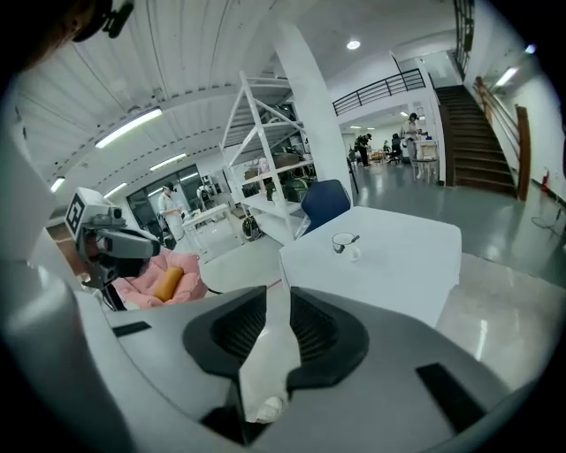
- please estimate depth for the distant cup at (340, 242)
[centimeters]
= 43
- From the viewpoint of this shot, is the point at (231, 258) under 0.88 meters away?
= Nope
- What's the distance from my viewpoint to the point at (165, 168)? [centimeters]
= 395
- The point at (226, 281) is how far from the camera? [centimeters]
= 160
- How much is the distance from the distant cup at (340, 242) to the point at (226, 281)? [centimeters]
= 164
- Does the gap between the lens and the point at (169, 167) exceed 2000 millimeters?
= Yep
